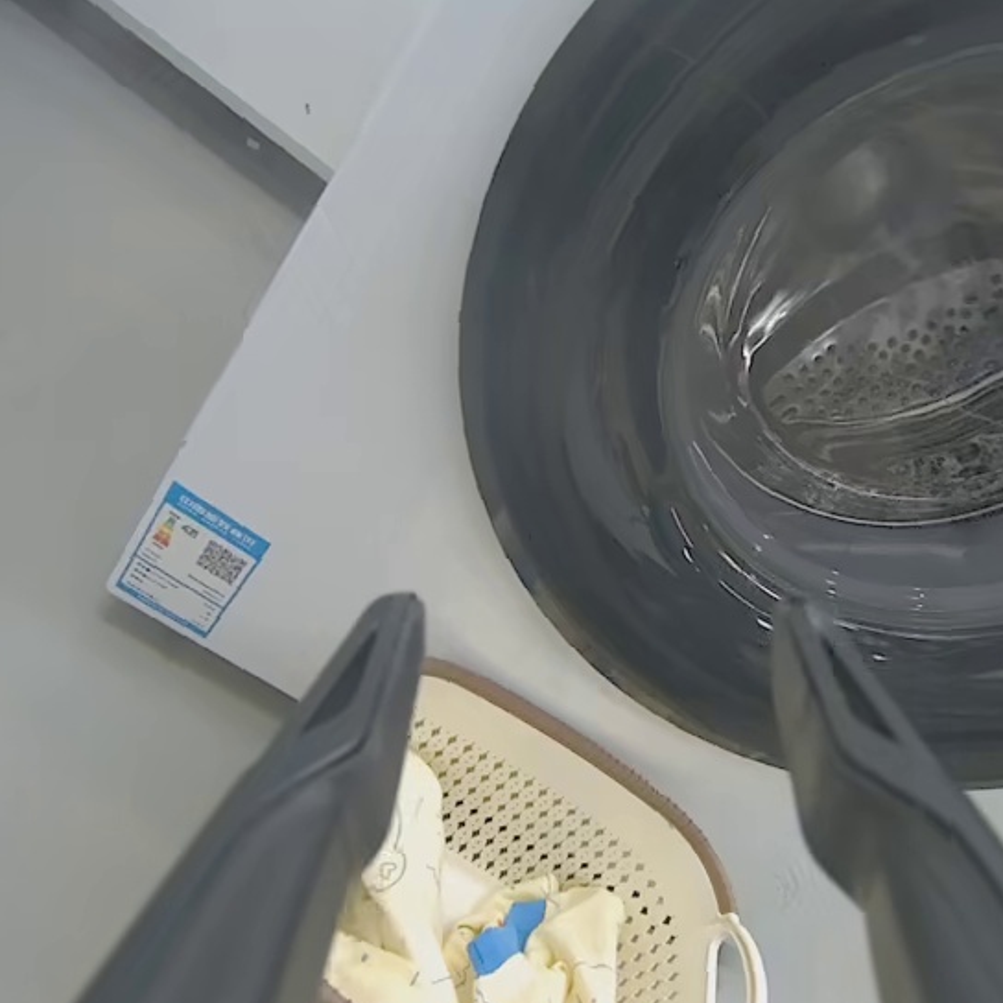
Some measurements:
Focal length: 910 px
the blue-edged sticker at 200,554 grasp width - 6 cm
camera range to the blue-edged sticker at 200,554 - 54 cm
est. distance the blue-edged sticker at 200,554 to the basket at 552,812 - 28 cm
